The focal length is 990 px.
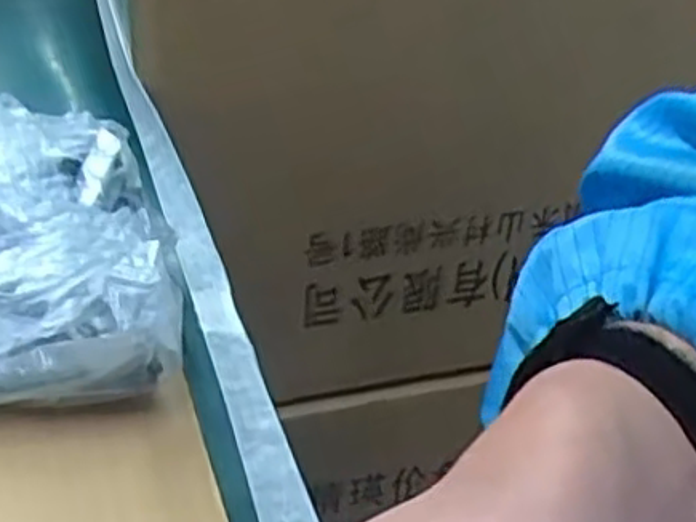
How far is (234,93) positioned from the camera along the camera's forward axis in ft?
1.585

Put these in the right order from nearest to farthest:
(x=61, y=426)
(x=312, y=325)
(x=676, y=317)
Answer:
(x=676, y=317)
(x=61, y=426)
(x=312, y=325)

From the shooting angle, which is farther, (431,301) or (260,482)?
(431,301)

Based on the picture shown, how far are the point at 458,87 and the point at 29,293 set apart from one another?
0.949 ft

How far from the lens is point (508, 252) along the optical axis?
55.2 centimetres

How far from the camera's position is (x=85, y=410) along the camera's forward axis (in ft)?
0.971

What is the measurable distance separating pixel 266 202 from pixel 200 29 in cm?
12.5

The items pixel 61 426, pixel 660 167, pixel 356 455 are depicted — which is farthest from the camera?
pixel 356 455

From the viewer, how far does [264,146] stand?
515 millimetres

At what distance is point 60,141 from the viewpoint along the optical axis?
0.363 metres

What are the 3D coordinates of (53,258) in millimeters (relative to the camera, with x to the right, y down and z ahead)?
(-91, -1, 303)

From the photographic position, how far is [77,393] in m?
0.285

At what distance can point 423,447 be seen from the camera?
0.628 m

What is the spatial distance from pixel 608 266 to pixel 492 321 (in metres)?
0.322

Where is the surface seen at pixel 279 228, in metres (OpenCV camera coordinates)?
(-0.039, -0.018, 0.557)

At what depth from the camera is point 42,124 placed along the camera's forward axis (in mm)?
361

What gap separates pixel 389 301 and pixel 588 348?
0.320 meters

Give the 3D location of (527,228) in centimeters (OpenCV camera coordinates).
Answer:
(9.8, -1.8, 54.6)

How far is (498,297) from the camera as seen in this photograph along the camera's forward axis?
57.5 centimetres

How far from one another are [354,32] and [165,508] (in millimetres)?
263

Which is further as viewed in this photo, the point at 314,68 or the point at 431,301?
the point at 431,301

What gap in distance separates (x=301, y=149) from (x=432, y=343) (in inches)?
5.49

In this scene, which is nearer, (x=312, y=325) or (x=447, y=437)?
(x=312, y=325)
